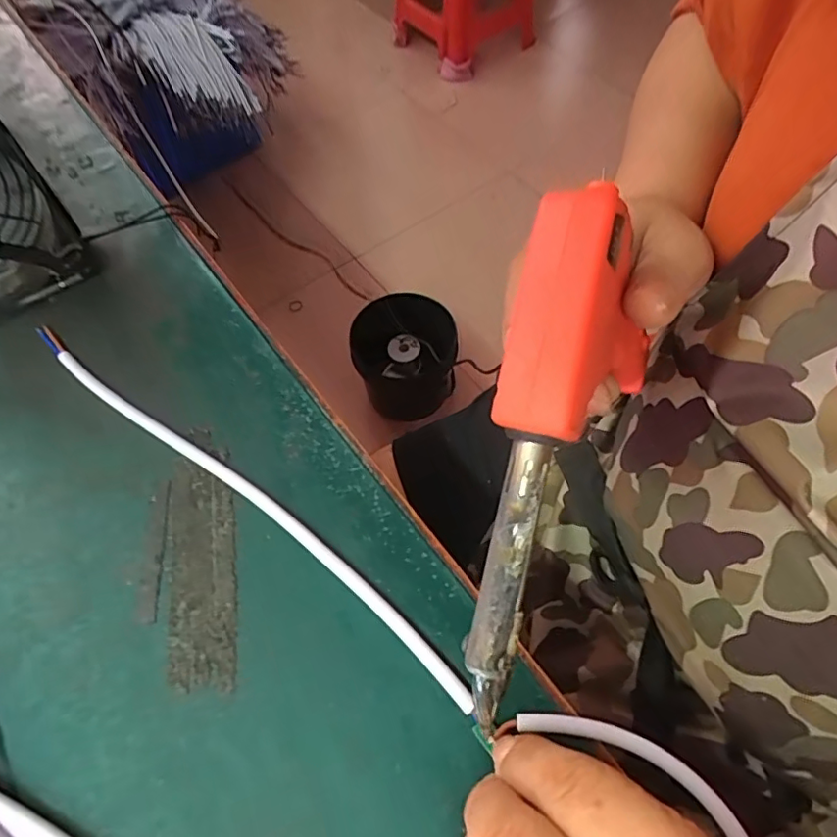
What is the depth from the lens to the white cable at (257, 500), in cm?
26.4
